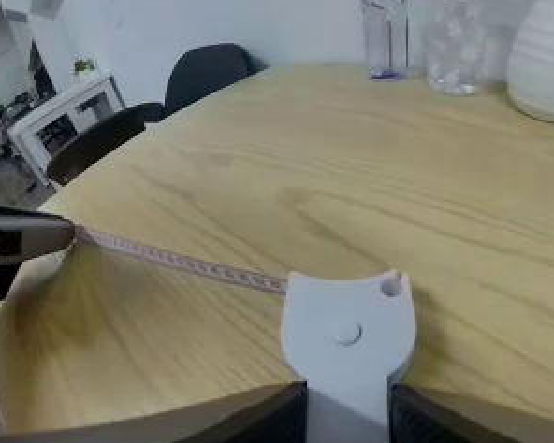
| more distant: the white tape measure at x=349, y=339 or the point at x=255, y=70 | the point at x=255, y=70 |
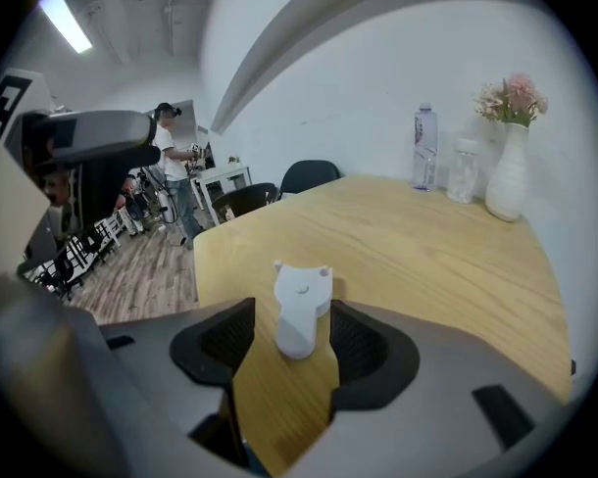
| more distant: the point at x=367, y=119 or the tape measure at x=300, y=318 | the point at x=367, y=119 |
